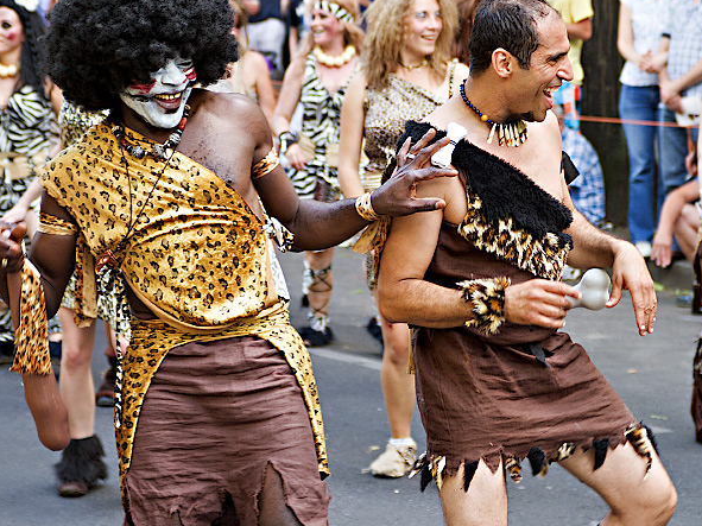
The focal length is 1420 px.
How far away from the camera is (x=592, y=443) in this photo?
149 inches

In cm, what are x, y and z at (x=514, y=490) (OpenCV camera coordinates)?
(69, 96, 606)

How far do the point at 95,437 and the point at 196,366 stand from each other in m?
2.59

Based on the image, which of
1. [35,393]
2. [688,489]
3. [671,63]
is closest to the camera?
[35,393]

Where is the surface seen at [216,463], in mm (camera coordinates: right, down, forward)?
(-336, 503, 3548)

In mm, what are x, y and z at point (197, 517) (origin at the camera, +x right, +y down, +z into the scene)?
(-380, 632, 3518)

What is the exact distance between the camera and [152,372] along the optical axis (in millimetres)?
3574

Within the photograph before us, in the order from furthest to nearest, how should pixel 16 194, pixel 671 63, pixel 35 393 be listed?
pixel 671 63
pixel 16 194
pixel 35 393

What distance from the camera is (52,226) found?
356 cm

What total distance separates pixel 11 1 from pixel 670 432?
157 inches

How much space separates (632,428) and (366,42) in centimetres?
320

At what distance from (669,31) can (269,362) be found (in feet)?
25.7

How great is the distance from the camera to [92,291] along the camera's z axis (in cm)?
365

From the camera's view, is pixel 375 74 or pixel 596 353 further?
pixel 596 353

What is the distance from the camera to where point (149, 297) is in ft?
11.7

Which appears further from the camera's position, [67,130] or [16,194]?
[16,194]

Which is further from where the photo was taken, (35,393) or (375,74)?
(375,74)

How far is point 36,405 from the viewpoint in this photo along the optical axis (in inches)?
143

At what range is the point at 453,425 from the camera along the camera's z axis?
3.79 metres

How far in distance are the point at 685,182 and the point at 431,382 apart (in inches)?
281

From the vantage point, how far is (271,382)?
11.8 feet

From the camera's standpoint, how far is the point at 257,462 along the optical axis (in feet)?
11.6

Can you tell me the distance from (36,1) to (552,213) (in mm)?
4647
